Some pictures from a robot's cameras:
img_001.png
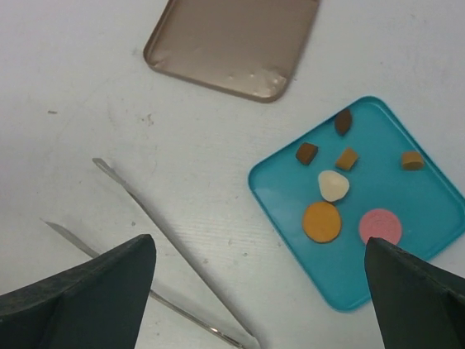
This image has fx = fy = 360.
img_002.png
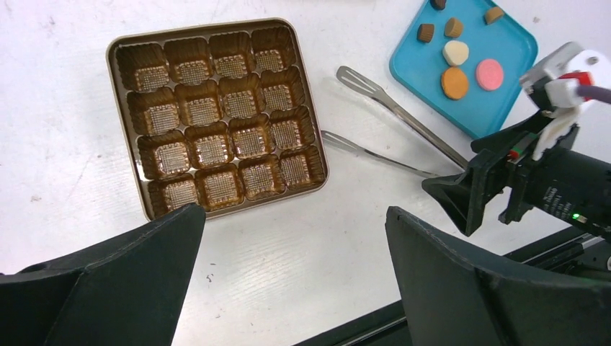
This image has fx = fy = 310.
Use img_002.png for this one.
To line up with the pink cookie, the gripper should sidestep right.
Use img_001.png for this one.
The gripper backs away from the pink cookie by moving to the left.
